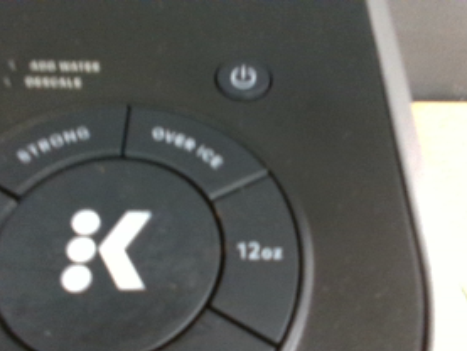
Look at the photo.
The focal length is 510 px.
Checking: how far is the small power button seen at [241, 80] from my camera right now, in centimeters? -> 11.1
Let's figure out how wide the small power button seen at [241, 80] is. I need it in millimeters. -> 11
